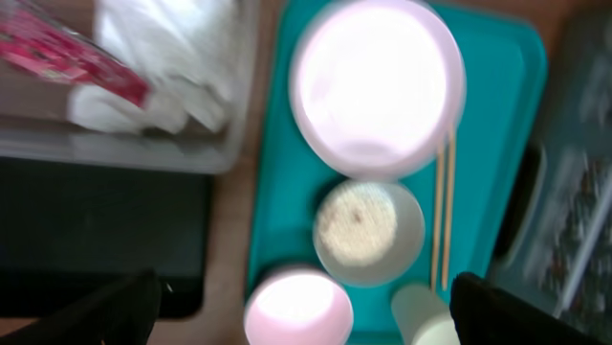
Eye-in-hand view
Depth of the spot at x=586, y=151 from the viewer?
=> Its depth is about 0.318 m.
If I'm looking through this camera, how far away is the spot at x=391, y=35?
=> Roughly 0.320 m.
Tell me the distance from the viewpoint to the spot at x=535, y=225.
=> Close to 0.362 m.
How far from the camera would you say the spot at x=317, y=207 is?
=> 0.359 m from the camera.
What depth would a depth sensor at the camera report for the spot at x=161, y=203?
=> Roughly 0.330 m from the viewpoint.
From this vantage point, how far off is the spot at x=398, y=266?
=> Roughly 0.358 m from the viewpoint.
